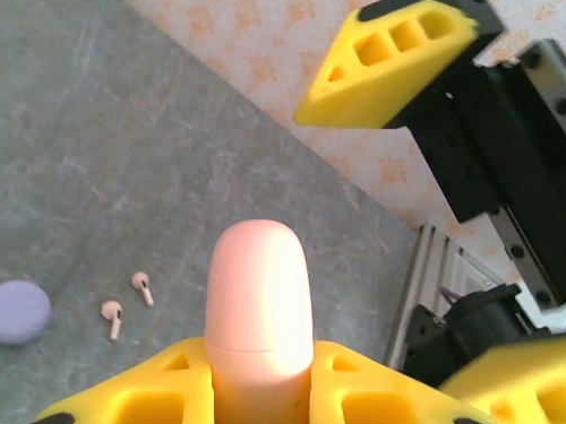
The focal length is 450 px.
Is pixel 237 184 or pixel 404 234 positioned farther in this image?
pixel 404 234

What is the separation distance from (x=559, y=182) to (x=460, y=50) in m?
0.058

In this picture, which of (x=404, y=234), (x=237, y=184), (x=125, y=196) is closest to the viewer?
(x=125, y=196)

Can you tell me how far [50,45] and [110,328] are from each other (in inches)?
15.99

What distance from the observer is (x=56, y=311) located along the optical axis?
1.163 ft

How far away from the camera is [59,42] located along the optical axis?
1.890ft

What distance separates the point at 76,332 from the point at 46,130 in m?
0.239

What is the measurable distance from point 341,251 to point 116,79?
1.261 feet

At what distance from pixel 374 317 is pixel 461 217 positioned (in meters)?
0.384

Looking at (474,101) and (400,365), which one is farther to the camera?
(400,365)

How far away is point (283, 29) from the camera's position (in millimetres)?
721

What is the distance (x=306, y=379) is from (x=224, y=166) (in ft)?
1.726

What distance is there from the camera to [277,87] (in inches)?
30.38

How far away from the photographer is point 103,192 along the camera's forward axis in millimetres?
456

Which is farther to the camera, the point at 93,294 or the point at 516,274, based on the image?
the point at 516,274

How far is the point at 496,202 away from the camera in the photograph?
181 mm

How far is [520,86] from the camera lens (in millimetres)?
175

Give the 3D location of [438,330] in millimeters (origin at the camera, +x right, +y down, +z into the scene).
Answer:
(191, 146, 563)

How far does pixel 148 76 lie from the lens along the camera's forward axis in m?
0.633

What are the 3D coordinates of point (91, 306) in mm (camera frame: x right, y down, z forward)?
(-164, 81, 373)

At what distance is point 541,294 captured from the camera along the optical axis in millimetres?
185

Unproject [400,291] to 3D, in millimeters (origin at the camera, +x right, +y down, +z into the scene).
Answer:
(158, 107, 618)

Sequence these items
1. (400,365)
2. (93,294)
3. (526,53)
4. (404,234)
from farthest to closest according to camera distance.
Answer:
(404,234) > (400,365) > (93,294) > (526,53)
